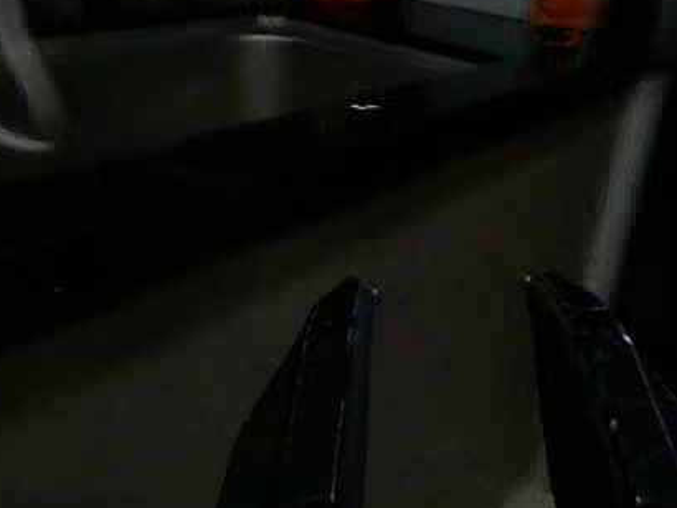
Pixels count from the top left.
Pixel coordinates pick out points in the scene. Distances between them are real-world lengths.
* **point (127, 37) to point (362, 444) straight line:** 83.7 centimetres
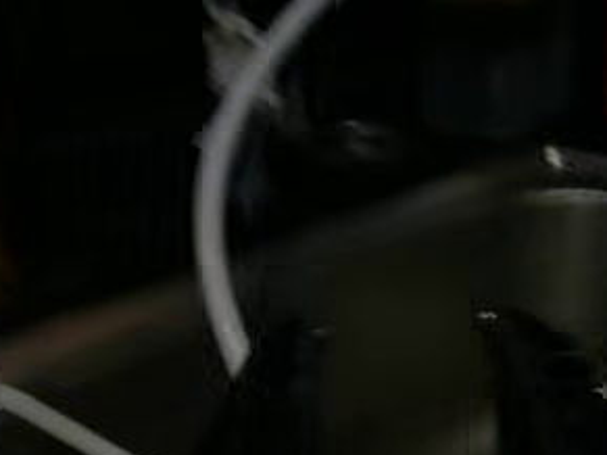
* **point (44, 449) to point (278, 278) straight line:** 17.2 centimetres
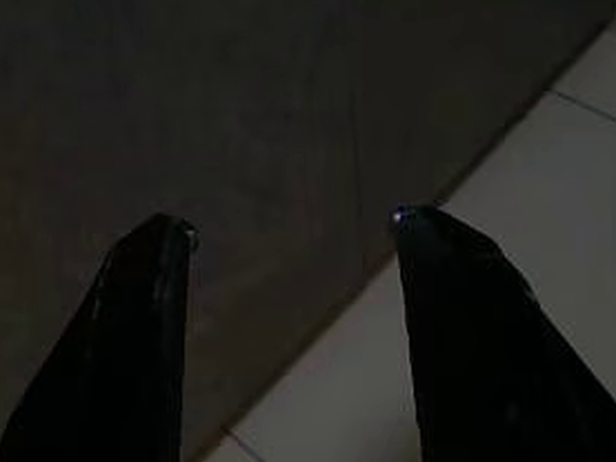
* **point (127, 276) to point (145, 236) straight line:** 0.9 centimetres
